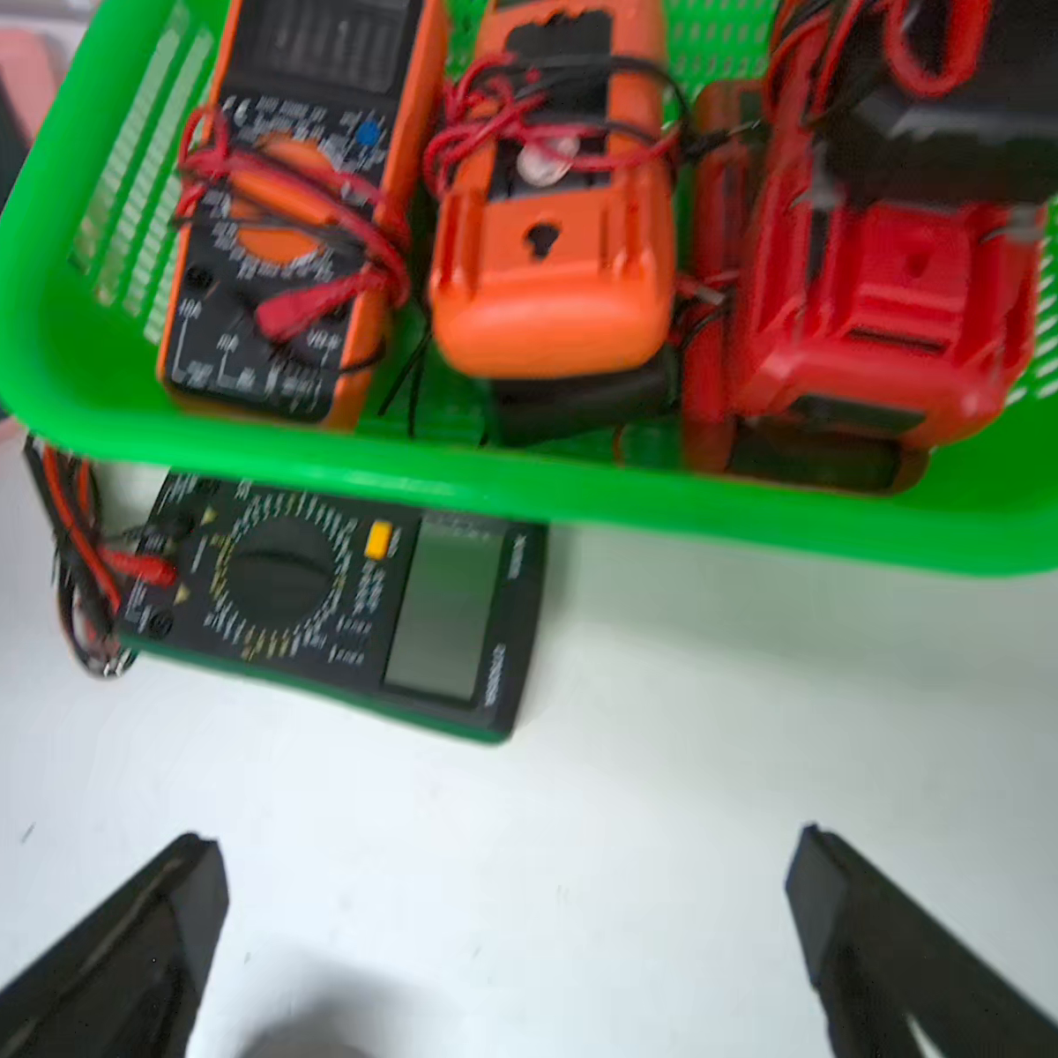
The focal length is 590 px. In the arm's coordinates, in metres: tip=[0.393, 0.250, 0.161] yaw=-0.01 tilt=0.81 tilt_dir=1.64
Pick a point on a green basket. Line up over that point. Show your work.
Green basket: pixel (1030, 497)
Spot straight below the gripper: (534, 798)
Offset right in the picture ≈ 0.139 m
Offset up in the picture ≈ 0.078 m
Picture right, in the arm's axes = (cos(yaw), sin(yaw)) = (cos(-0.01), sin(-0.01)) = (1.000, -0.010)
Picture up, in the arm's axes = (-sin(yaw), cos(yaw)) = (0.010, 1.000)
Move = offset right × picture right + offset up × picture up = 0.139 × (1.000, -0.010) + 0.078 × (0.010, 1.000) = (0.140, 0.077) m
Target = tip + move = (0.393, 0.250) + (0.140, 0.077) = (0.533, 0.327) m
Length of the move = √(0.140² + 0.077²) = 0.160 m
Already lined up (within 0.02 m)? 0.160 ≥ 0.02, so no
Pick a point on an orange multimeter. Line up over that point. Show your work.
Orange multimeter: pixel (301, 148)
Spot straight below the gripper: (534, 798)
Offset right in the picture ≈ -0.081 m
Offset up in the picture ≈ 0.208 m
Picture right, in the arm's axes = (cos(yaw), sin(yaw)) = (cos(-0.01), sin(-0.01)) = (1.000, -0.010)
Picture up, in the arm's axes = (-sin(yaw), cos(yaw)) = (0.010, 1.000)
Move = offset right × picture right + offset up × picture up = -0.081 × (1.000, -0.010) + 0.208 × (0.010, 1.000) = (-0.079, 0.209) m
Target = tip + move = (0.393, 0.250) + (-0.079, 0.209) = (0.314, 0.459) m
Length of the move = √((-0.079)² + 0.209²) = 0.223 m
Already lined up (within 0.02 m)? 0.223 ≥ 0.02, so no
